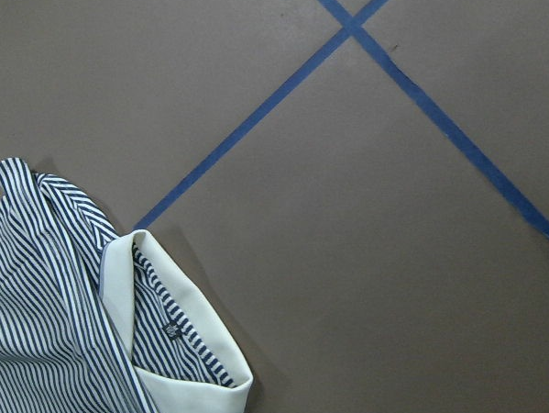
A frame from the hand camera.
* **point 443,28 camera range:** 305 millimeters.
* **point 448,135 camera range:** 297 millimeters.
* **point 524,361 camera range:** 268 millimeters.
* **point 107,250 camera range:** 380 millimeters.
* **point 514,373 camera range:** 270 millimeters.
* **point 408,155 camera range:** 306 millimeters.
